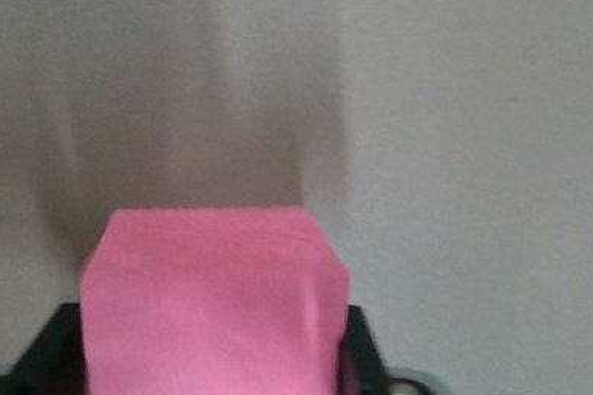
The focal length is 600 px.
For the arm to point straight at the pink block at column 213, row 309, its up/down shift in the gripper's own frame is twenty-five millimetres up.
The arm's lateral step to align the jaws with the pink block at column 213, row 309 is three millimetres right.
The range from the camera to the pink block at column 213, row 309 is one hundred thirty-four millimetres.
